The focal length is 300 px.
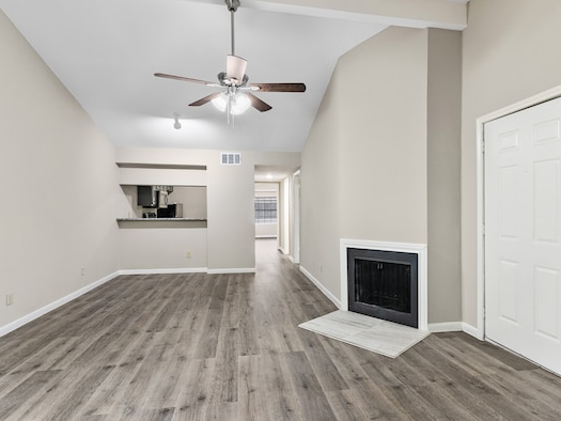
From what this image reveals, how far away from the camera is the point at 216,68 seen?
151 inches

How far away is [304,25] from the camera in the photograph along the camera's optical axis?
3.20 m

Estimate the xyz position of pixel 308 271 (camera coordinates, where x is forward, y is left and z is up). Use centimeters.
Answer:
(553, -53, -112)

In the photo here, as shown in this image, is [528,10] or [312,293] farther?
[312,293]

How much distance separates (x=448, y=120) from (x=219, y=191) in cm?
428

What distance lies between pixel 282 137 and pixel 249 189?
4.09 feet

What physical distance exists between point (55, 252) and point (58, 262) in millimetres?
152

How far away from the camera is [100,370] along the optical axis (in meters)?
2.44

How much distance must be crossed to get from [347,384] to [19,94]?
167 inches

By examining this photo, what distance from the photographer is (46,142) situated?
3.85m

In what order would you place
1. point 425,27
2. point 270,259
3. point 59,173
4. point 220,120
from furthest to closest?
point 270,259 → point 220,120 → point 59,173 → point 425,27

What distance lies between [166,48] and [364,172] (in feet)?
8.86

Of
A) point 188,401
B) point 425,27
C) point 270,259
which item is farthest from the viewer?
point 270,259

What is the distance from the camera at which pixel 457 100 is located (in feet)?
9.52

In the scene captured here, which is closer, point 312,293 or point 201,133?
point 312,293

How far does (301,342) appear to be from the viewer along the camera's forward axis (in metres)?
2.81

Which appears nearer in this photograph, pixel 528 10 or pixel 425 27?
pixel 528 10

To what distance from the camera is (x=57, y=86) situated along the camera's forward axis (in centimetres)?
407

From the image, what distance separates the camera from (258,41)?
342 cm

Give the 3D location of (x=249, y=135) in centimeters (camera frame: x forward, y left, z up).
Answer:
(552, 54, 137)

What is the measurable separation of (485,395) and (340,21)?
139 inches

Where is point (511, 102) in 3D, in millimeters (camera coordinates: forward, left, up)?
(2365, -1920, 902)

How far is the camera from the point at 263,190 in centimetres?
1277
